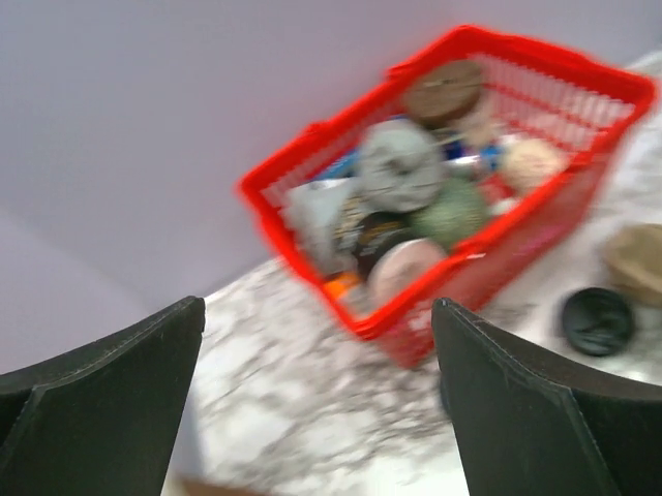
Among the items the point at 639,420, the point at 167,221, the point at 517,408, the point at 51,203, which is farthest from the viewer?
the point at 167,221

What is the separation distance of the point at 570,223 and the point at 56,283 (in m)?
0.748

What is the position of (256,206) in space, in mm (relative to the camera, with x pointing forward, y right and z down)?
(532, -102, -62)

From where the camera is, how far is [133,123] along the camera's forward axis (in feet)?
1.747

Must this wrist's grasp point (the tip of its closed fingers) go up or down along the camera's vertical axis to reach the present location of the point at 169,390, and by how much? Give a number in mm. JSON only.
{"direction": "down", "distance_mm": 21}

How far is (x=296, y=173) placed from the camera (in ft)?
2.017

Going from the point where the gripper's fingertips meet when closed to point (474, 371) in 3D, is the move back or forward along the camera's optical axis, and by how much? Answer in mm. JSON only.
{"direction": "back", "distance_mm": 45}

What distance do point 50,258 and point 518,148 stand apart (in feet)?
2.342

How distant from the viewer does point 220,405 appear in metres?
0.663

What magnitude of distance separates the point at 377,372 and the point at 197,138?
43.5 cm

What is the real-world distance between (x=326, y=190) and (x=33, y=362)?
417 millimetres

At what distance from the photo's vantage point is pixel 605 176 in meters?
0.531

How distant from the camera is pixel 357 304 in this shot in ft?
1.832

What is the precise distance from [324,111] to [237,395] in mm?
478

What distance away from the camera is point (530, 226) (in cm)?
48.2

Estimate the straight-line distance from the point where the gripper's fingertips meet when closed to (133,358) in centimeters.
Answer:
6.7

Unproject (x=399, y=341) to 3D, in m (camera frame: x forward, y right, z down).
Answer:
(0.481, 0.078, 0.105)

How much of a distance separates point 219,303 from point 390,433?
40.6 centimetres

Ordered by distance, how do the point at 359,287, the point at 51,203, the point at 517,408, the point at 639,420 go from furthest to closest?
1. the point at 51,203
2. the point at 359,287
3. the point at 517,408
4. the point at 639,420

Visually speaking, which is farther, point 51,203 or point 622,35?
point 622,35

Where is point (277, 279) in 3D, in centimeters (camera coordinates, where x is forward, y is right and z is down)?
(77.3, -10.7, 5.1)

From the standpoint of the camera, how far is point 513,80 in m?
0.604

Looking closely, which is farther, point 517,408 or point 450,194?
point 450,194

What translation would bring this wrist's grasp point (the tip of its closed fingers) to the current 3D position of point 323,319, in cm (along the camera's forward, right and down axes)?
(54.4, -1.2, 9.5)

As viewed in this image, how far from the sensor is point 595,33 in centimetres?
71.8

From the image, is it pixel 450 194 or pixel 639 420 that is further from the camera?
pixel 450 194

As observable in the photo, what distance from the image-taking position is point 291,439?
59.6 centimetres
